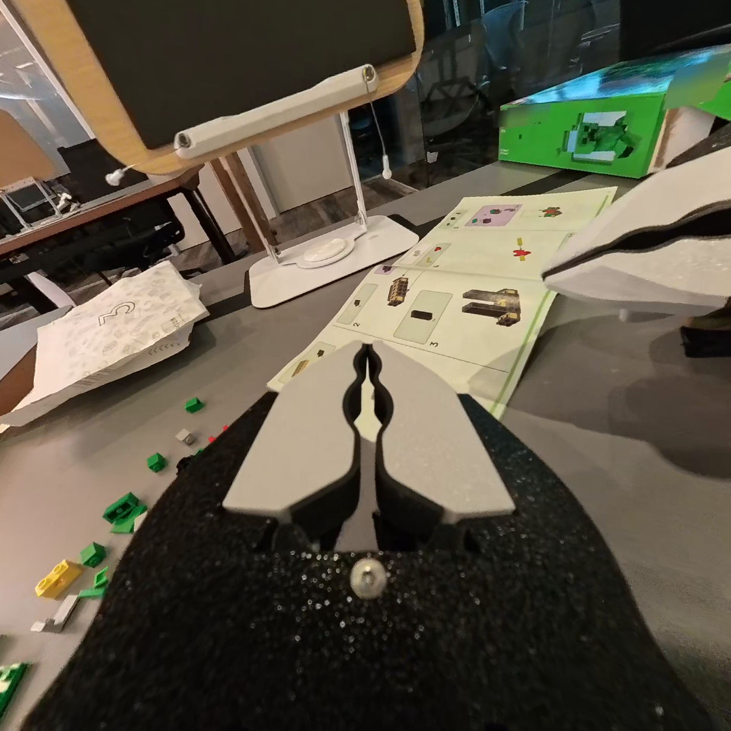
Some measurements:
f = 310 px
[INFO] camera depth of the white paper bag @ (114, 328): 318 millimeters
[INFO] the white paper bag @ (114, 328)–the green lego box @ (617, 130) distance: 591 millimeters
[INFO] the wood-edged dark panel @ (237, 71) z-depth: 290 millimeters
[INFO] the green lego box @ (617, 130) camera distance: 347 millimeters
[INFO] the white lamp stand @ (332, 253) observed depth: 406 millimeters
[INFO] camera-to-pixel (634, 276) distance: 116 millimeters
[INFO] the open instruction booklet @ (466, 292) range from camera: 254 millimeters
